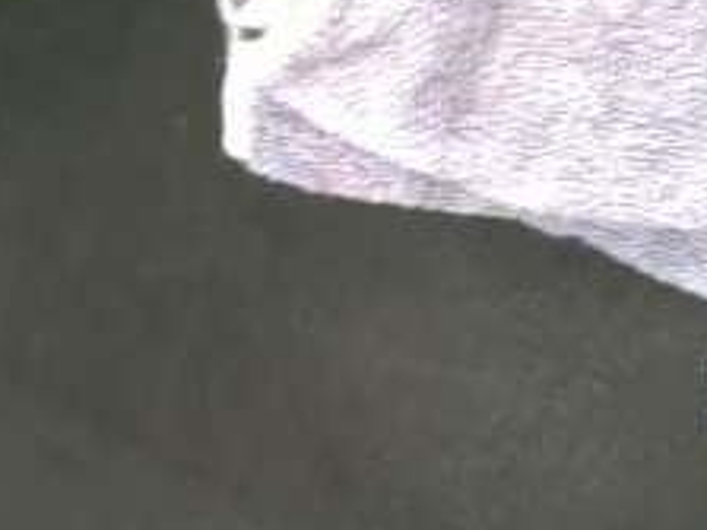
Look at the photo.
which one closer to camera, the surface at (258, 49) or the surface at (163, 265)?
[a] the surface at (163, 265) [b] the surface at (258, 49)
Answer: [b]
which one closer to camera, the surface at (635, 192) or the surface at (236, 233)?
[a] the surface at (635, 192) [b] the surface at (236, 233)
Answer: [a]
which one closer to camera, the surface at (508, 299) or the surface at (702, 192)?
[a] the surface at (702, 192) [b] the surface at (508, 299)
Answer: [a]
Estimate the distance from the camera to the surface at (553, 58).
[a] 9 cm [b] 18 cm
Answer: [b]
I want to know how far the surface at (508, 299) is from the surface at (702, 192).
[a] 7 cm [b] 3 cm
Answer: [a]
